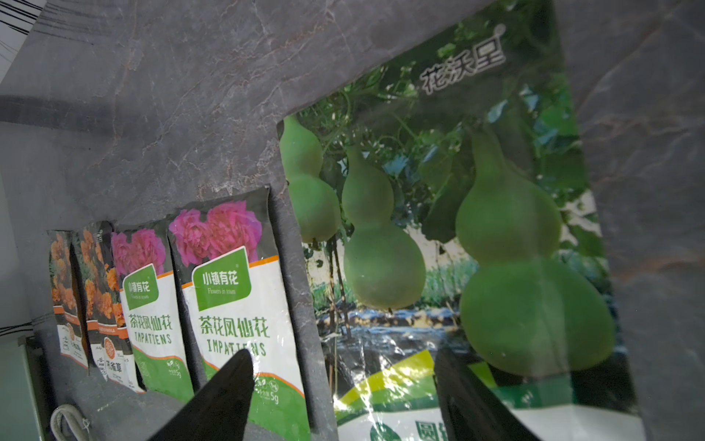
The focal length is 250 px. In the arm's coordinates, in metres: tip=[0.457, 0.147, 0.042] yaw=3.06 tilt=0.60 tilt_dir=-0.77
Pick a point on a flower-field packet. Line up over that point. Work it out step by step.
Flower-field packet: at (140, 244)
Going straight down, the gripper lands at: (372, 327)
Offset right in the picture ≈ -0.217 m
Offset up in the picture ≈ 0.017 m
Picture right, in the arm's axes = (cos(yaw), sin(yaw)) = (cos(3.06), sin(3.06)) = (-0.997, 0.082)
Picture up, in the arm's axes = (-sin(yaw), cos(yaw)) = (-0.082, -0.997)
Move = offset right × picture right + offset up × picture up = -0.217 × (-0.997, 0.082) + 0.017 × (-0.082, -0.997) = (0.215, -0.035) m
New position = tip + move = (0.457, 0.147) + (0.215, -0.035) = (0.672, 0.112) m
Distance to move = √(0.215² + (-0.035)²) = 0.218 m
Already lined up (within 0.02 m)? 0.218 ≥ 0.02, so no
